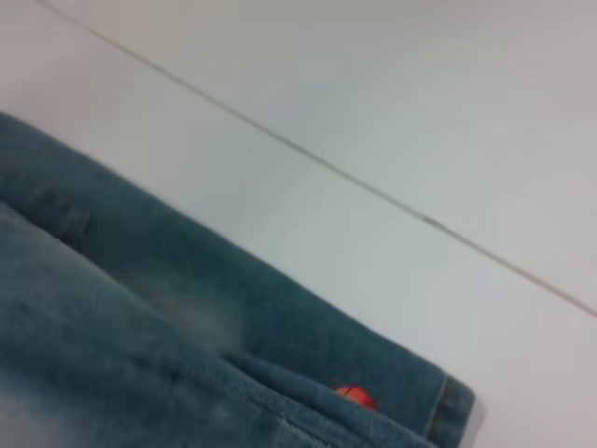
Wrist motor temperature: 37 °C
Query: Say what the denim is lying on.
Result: The denim is lying on a pale, smooth surface with a thin line running across it.
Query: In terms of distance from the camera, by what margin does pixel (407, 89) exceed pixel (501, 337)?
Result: 0.150 m
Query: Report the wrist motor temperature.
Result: The wrist motor temperature is 37 °C.
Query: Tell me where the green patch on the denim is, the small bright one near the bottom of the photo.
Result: The small bright patch near the bottom of the photo is red, not green, and it is by the denim's lower right end.
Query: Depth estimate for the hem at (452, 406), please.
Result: 0.297 m
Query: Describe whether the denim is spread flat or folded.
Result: Folded over itself
